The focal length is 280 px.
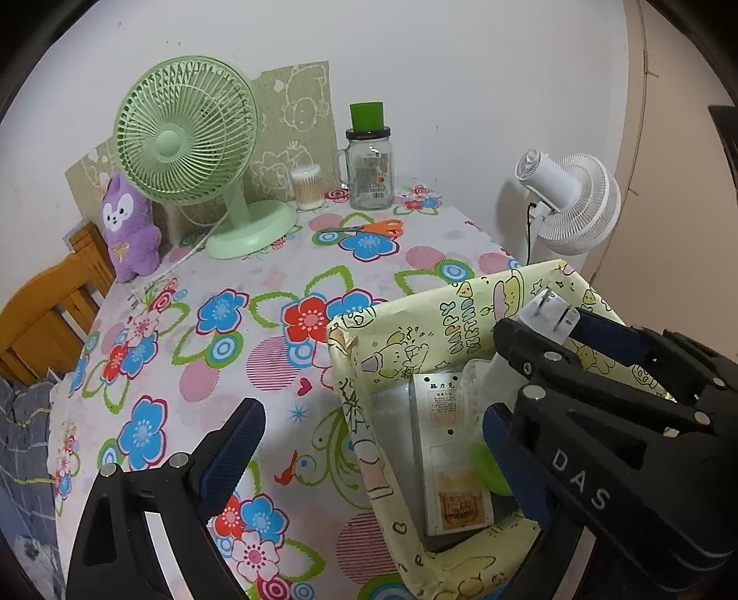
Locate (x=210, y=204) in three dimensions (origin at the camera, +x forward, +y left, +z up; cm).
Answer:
(47.1, 32.9, 23.9)

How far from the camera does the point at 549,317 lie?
116mm

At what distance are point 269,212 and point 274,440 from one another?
38.5 cm

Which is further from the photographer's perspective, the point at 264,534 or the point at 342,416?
the point at 342,416

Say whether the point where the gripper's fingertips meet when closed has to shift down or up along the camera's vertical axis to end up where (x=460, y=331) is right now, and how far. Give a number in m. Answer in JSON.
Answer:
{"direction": "up", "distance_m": 0.028}

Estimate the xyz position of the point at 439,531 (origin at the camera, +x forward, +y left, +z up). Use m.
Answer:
(0.132, -0.040, -0.125)

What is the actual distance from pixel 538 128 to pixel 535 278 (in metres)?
0.701

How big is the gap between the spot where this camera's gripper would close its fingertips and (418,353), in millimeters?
73

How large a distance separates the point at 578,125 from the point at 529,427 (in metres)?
1.009

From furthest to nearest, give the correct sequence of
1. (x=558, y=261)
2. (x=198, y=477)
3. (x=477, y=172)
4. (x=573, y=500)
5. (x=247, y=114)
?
1. (x=477, y=172)
2. (x=247, y=114)
3. (x=558, y=261)
4. (x=198, y=477)
5. (x=573, y=500)

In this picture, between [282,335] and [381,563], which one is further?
[282,335]

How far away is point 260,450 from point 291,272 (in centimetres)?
23.0

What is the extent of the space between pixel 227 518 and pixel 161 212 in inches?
22.19

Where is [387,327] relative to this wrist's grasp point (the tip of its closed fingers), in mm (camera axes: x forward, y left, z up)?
(40, -9, 32)

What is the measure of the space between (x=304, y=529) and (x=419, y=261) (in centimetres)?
31.4

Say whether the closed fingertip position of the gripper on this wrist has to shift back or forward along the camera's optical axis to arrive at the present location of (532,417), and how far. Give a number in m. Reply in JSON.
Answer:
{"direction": "back", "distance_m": 0.068}

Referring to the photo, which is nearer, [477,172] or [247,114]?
[247,114]

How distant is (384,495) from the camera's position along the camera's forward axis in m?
0.097

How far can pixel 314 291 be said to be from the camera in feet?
1.068

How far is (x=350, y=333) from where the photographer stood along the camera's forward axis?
0.161 m

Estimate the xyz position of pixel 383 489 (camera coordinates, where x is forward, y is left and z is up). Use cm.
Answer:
(9.8, -0.4, -6.6)

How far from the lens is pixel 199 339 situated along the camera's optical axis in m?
0.288

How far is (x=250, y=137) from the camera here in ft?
0.868

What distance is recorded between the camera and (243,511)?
0.547 ft

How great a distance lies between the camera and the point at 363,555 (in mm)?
146

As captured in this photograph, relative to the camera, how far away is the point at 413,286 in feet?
1.047

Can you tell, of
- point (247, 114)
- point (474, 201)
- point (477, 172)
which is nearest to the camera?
point (247, 114)
